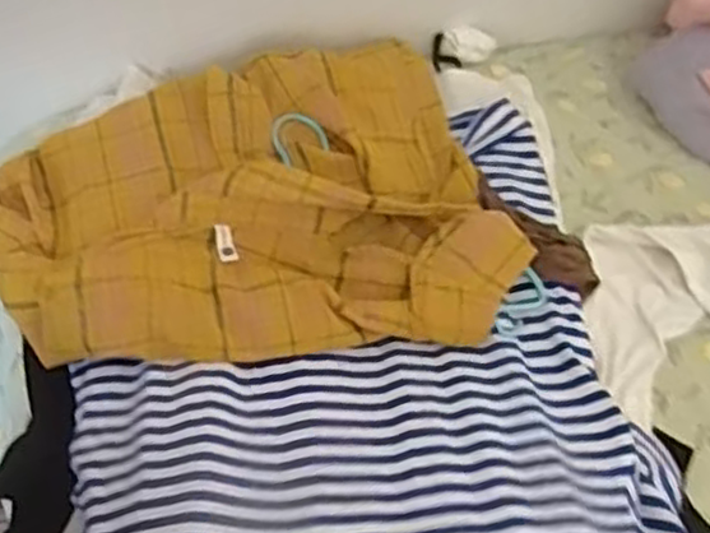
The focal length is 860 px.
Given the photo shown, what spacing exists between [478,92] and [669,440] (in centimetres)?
40.3

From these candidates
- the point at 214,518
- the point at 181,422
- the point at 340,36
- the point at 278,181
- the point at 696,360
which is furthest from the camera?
the point at 340,36

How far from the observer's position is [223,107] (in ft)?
2.654

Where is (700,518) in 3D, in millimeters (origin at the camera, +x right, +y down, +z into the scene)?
(294, 220, 778)

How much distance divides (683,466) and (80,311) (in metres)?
0.546

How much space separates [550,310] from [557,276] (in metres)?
0.034

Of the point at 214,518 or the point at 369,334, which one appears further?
the point at 369,334

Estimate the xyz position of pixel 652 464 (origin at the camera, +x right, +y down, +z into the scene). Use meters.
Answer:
(0.240, 0.165, 0.737)

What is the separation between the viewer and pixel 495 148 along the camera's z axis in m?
0.899

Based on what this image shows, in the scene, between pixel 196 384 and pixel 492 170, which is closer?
pixel 196 384

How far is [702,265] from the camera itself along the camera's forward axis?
0.875 meters

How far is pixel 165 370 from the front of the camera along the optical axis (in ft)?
2.292

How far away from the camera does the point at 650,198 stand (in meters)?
0.927

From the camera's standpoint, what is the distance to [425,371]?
742 millimetres

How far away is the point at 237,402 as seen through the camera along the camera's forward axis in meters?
0.683

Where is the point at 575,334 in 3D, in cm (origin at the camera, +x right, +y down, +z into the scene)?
(19.2, 6.3, 79.7)

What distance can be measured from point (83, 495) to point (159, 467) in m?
0.061

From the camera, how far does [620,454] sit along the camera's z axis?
0.724 meters

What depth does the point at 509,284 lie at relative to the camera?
31.05 inches

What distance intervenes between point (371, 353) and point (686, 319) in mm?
317

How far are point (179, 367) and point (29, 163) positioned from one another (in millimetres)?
266

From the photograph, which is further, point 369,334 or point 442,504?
point 369,334

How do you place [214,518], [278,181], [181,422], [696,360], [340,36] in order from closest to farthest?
[214,518], [181,422], [278,181], [696,360], [340,36]
